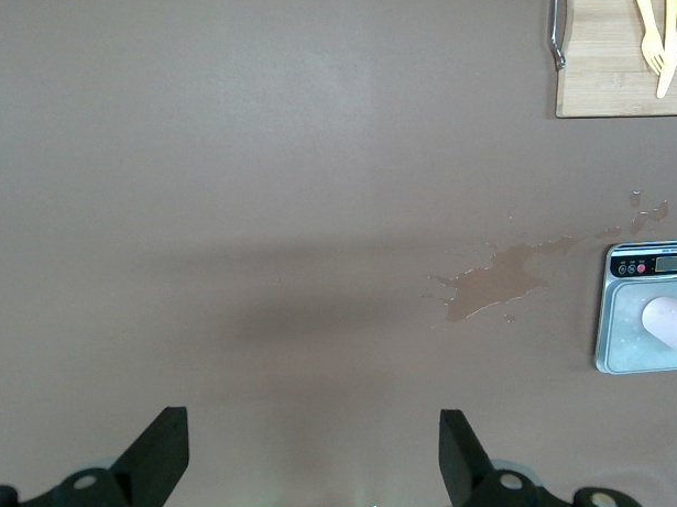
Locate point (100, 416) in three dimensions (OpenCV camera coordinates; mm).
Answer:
(-342, 235, 610)

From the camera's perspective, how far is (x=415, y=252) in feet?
1.96

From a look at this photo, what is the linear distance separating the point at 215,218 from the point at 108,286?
172mm

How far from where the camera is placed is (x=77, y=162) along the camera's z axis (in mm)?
533

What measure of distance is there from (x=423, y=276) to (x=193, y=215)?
1.065ft

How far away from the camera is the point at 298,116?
0.54 m

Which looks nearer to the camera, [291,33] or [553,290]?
[291,33]

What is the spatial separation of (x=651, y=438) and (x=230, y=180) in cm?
79.3

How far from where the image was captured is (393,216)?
583 mm

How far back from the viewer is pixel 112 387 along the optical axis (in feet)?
1.97

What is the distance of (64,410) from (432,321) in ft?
1.78

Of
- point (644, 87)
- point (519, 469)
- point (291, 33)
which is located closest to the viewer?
point (291, 33)

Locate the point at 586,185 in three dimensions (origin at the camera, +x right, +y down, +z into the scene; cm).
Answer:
(35.1, -9.7, 59.7)

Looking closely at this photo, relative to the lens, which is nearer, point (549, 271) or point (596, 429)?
point (549, 271)

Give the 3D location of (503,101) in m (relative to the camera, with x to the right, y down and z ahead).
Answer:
(0.219, -0.201, 0.562)

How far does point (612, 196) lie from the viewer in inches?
23.76

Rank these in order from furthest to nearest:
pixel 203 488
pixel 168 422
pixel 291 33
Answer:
1. pixel 203 488
2. pixel 291 33
3. pixel 168 422

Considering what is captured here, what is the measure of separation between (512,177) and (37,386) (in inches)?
28.37

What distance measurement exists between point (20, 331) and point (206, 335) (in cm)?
24.6

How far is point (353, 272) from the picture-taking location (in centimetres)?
59.5

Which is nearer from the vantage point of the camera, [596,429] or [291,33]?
[291,33]

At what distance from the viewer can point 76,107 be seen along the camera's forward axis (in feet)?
1.71

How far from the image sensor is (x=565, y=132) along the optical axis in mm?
578
